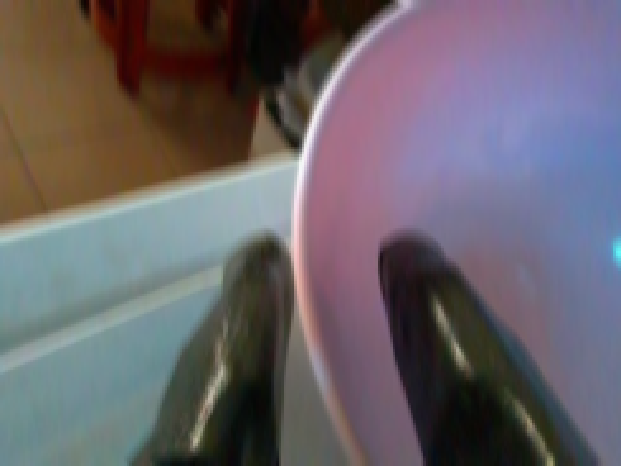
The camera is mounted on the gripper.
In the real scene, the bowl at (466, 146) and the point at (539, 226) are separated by 4 cm, point to point.
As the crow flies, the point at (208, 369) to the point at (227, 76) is 108 cm.
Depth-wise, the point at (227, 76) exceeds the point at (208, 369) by 97 cm.
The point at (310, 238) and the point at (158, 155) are 90 cm apart.
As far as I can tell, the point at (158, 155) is 90 cm from the camera.
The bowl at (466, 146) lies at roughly 13 cm from the camera.
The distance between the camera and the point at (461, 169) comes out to 13 cm.
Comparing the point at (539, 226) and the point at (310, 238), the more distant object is the point at (539, 226).
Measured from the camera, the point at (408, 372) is 7 cm away.
